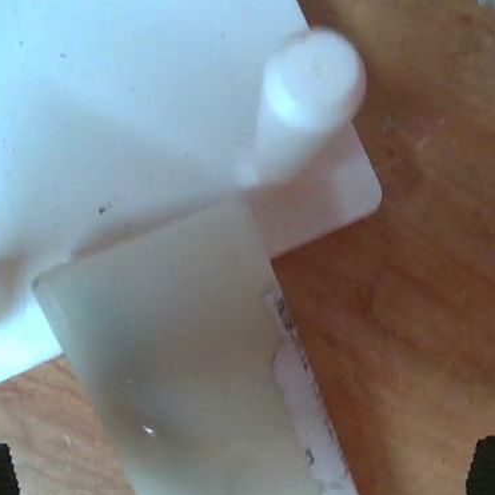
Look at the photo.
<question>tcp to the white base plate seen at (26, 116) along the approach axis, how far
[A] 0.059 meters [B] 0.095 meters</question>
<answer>A</answer>
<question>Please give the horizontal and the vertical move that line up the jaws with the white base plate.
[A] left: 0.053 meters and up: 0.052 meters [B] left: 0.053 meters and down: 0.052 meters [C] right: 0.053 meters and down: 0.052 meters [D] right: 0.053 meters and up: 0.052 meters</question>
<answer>A</answer>
